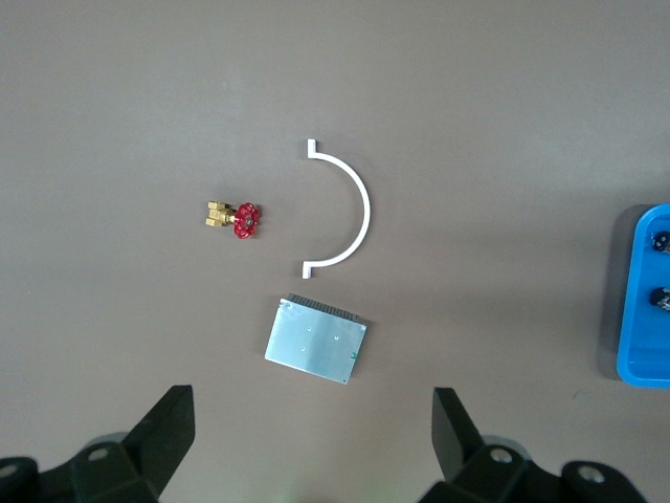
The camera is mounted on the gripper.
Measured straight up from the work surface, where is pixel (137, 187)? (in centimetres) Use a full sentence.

Measured up from the work surface, pixel (137, 187) is at 0 cm.

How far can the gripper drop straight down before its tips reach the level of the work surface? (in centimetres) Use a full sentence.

The tool tip's height over the work surface is 44 cm.

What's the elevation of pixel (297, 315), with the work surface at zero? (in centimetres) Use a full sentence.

Pixel (297, 315) is 4 cm above the work surface.

